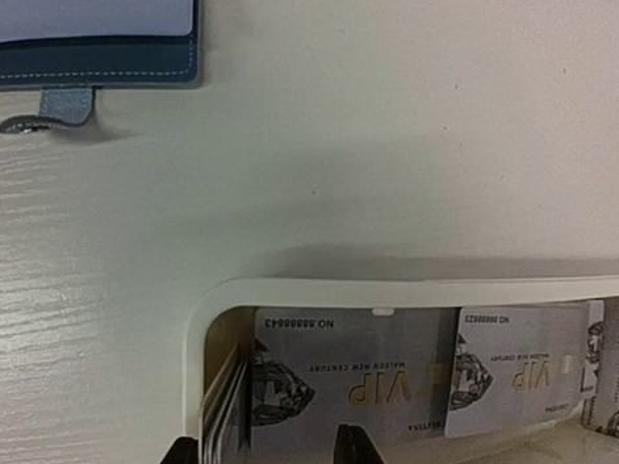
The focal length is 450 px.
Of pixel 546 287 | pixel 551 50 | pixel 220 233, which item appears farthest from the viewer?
pixel 551 50

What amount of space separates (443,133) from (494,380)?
0.377 feet

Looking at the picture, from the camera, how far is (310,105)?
0.186m

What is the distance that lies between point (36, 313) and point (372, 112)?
16.2 centimetres

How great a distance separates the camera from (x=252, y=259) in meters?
0.172

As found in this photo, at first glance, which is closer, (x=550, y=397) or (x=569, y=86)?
(x=550, y=397)

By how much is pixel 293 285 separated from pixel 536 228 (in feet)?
0.557

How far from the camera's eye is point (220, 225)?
0.556ft

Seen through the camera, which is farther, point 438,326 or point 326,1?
point 326,1

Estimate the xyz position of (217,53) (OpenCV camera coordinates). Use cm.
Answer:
(-3.7, -7.4, 17.5)

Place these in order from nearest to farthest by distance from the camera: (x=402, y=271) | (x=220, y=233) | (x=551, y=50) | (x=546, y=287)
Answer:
(x=546, y=287) → (x=220, y=233) → (x=402, y=271) → (x=551, y=50)

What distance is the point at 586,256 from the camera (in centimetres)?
23.8

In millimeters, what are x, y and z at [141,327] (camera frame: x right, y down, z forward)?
(-62, 36, 157)

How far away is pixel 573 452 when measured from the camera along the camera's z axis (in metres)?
0.185

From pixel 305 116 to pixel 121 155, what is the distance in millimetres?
77

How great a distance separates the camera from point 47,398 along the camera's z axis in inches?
5.59

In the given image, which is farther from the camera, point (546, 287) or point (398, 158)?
point (398, 158)

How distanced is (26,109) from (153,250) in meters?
0.076

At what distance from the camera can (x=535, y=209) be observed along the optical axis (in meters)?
0.225

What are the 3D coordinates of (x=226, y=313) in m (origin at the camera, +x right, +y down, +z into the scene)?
(-0.021, 0.021, 0.112)

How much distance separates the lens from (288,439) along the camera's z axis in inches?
5.93

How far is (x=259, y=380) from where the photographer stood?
149 mm

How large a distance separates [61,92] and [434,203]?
16.6cm
